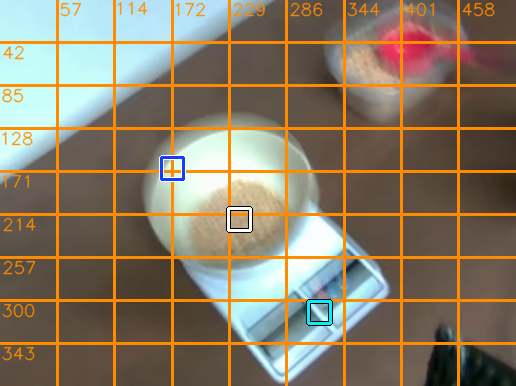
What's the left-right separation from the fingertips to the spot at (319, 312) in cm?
Should be 11.3 centimetres to the right.
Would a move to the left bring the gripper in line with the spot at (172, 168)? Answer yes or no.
Yes.
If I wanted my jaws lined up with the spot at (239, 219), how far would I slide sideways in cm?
It comes to 3.3 centimetres to the right.
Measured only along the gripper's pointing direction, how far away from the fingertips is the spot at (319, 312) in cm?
Close to 30.9 centimetres.
